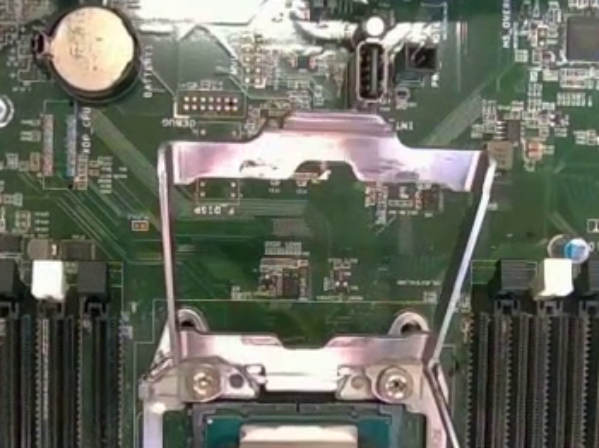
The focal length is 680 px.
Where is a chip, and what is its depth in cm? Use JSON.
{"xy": [586, 29], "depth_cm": 17.0}
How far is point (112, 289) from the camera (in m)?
0.166
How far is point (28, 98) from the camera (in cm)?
16.5
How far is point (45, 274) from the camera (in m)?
0.149
